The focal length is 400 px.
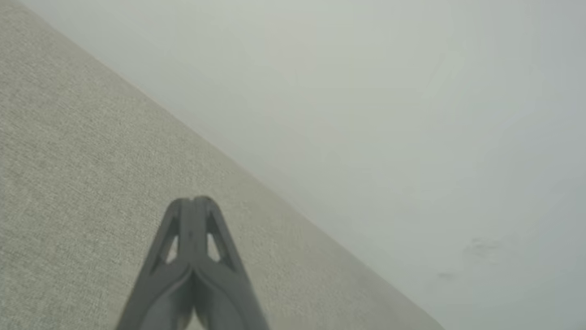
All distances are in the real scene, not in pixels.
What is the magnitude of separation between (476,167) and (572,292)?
0.482m

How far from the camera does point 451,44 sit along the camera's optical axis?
645 millimetres

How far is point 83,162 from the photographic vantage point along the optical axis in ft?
0.811

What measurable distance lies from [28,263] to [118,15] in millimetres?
479

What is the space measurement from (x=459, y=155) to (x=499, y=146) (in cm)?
6.6

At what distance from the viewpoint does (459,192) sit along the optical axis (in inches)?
31.67

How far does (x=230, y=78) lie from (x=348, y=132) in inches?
8.68

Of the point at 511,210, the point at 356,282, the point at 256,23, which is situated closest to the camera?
the point at 356,282

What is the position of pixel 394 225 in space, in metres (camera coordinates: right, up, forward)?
(0.194, -0.118, 0.830)

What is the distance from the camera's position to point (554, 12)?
0.642m

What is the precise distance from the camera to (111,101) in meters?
0.331

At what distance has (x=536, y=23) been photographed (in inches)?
25.46

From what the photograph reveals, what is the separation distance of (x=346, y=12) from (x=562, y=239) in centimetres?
67.2

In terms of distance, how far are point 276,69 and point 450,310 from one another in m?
0.726

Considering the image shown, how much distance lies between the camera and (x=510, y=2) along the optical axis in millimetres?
624

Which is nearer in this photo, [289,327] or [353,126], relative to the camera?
[289,327]

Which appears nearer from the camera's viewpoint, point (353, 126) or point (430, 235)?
point (353, 126)

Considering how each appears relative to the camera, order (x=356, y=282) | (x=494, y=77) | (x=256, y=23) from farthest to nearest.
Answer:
(x=494, y=77)
(x=256, y=23)
(x=356, y=282)

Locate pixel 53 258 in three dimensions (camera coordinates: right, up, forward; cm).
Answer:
(-12.2, -4.8, 18.6)

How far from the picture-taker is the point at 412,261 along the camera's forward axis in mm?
894

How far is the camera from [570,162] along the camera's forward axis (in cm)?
79.6

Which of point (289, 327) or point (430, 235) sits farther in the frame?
point (430, 235)

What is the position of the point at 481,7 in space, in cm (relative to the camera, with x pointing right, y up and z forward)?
(26.0, 22.0, 62.1)
